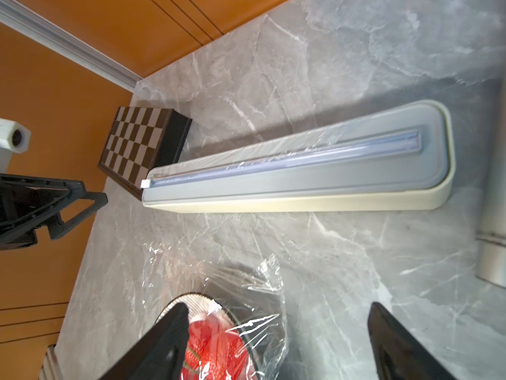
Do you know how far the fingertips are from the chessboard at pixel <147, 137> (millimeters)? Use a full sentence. Distance from the claw tips to the chessboard at pixel <147, 137> is estimated at 439 millimeters.
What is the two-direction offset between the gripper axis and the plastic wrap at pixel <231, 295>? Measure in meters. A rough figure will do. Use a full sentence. To center the plastic wrap at pixel <231, 295> on the tool axis, the gripper moves 0.06 meters to the left and 0.14 meters down.
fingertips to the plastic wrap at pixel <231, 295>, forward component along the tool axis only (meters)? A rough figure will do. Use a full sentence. Counting only the direction the gripper points, the plastic wrap at pixel <231, 295> is ahead of the jaw tips by 0.12 meters.
